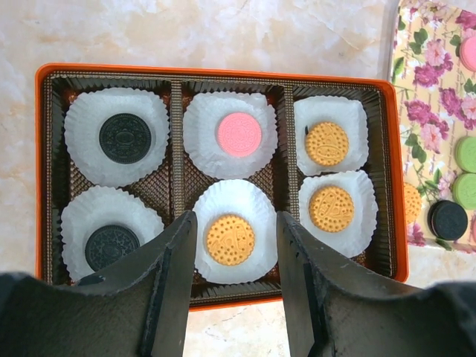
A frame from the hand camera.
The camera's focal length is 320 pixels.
Should a rope on the white fluted paper cup be pulled rightwards to centre it in the frame?
[A] no
[B] yes
B
Which vertical line of a 3x3 composition grid lies farther from the flat floral-print tray located at 428,97: right or left?
[A] left
[B] right
A
From the wrist camera's view, if the gripper slides right, is it moving away from or toward the white fluted paper cup?
[A] toward
[B] away from
B
If the flat floral-print tray located at 428,97 were pushed to the right in the image, would it end up nearer the photo's centre?
[A] yes
[B] no
B
